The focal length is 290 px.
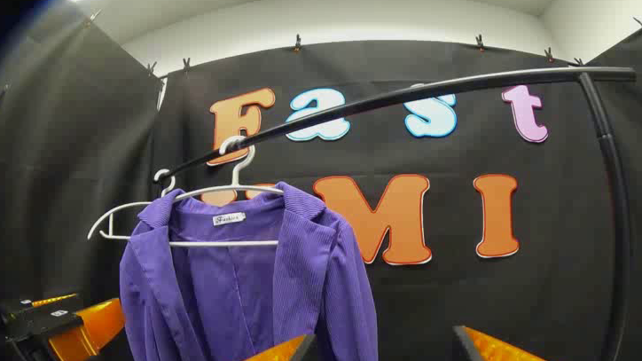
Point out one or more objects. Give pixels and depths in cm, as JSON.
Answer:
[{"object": "jacket", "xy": [232, 295], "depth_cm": 44.5}]

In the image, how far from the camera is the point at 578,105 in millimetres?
818

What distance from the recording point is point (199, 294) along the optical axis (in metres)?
0.445

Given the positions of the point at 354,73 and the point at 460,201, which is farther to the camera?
the point at 354,73

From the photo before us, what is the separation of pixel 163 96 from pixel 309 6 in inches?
41.60

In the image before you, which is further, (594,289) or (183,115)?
(183,115)

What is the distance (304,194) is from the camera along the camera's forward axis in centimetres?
47.5

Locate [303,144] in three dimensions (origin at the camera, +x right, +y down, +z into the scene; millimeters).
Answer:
(-64, -146, 1002)

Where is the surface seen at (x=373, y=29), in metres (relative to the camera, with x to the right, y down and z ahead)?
(0.245, -0.985, 1.394)

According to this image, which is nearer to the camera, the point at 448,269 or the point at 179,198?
the point at 179,198

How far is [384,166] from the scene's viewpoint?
0.917 meters

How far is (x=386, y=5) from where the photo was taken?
145.8 centimetres

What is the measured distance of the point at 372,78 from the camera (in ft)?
3.391

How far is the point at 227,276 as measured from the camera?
0.453 metres

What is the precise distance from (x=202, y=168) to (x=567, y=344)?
1657mm

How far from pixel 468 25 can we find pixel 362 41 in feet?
2.717

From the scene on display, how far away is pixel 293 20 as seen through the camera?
1478mm

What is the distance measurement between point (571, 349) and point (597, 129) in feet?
3.687
